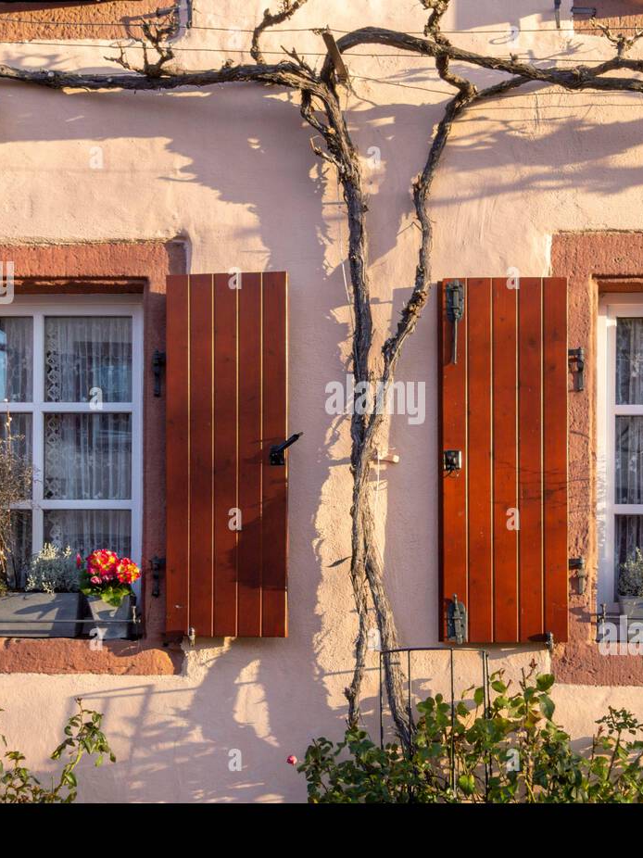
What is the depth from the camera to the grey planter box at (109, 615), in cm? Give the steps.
Opposite edges: (85, 621), (133, 620)
Real size parallel to the image plane ≈ 19.5 cm
Size in the image = √((133 - 85)² + (621 - 620)²) = 48 px
Focal length ≈ 900 px
Distance = focal length · real size / size in the image = 900 · 19.5 / 48 = 365.6 cm
